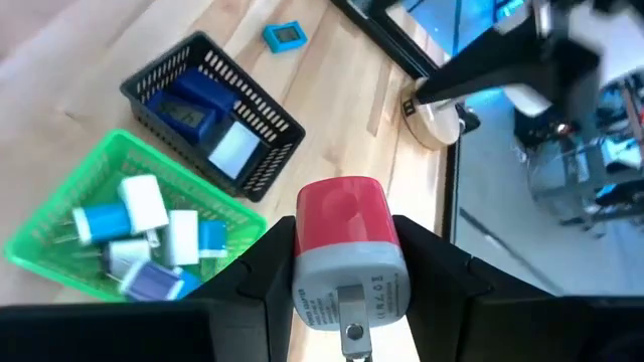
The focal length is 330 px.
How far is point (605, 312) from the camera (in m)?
0.036
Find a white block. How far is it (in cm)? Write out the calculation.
Pixel: (139, 191)
Endpoints: (134, 176), (151, 229)
Apparent size = sqrt((151 - 134)^2 + (229 - 176)^2) = 56 px
True size ≈ 4.6 cm
Depth = focal length * true size / apparent size = 330 * 4.6 / 56 = 27.1 cm
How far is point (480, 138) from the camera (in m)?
2.816
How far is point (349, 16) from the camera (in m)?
0.594
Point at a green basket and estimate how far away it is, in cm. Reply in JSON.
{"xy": [122, 157], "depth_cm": 27.6}
